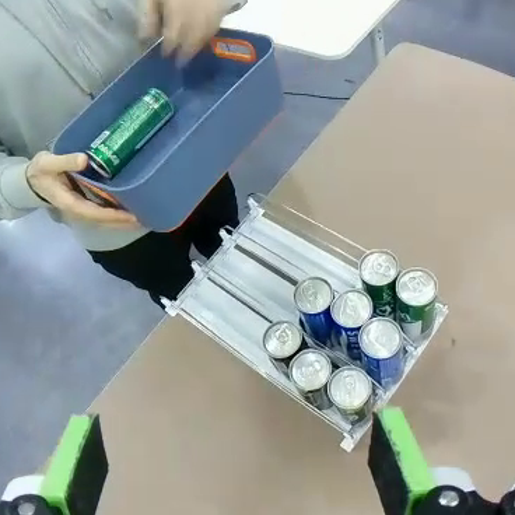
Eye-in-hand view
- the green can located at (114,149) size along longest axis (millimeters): 136
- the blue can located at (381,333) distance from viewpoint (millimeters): 572
